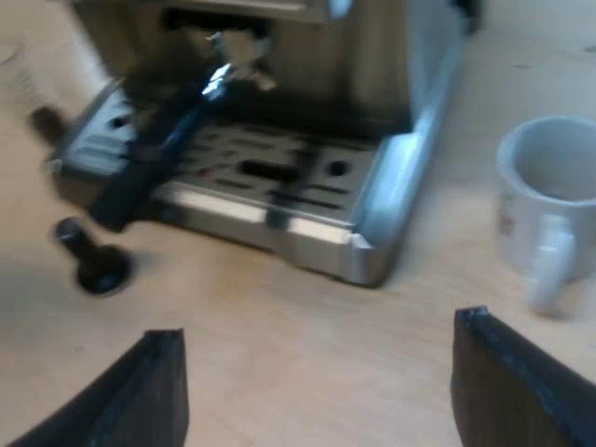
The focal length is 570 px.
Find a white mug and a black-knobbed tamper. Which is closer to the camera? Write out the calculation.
White mug: at (549, 200), depth ~ 36.6 cm
Black-knobbed tamper: at (93, 259), depth ~ 47.2 cm
Comparison: 36.6 < 47.2
Closer to the camera: white mug
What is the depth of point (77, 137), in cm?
53.7
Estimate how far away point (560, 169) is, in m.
0.440
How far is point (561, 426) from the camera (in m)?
0.075
